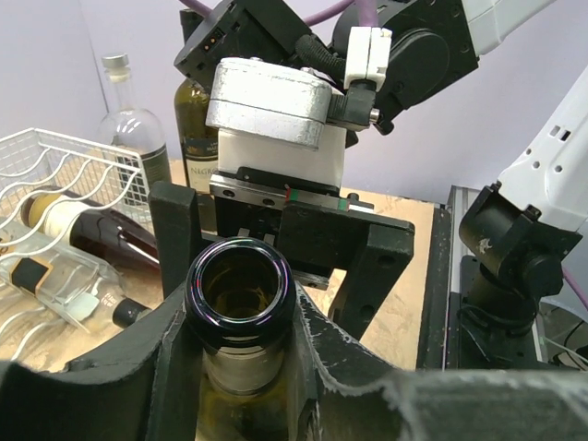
> How much is the distance from the spot at pixel (90,202) to the spot at pixel (16,114) in cm?
roughly 32 cm
> Any idea how far the spot at pixel (522,126) is from the spot at pixel (131,154) in cm?
roughly 56 cm
> I need the actual distance from the spot at pixel (282,268) to the spot at pixel (308,240), not the on-screen one. Answer in cm.
roughly 10 cm
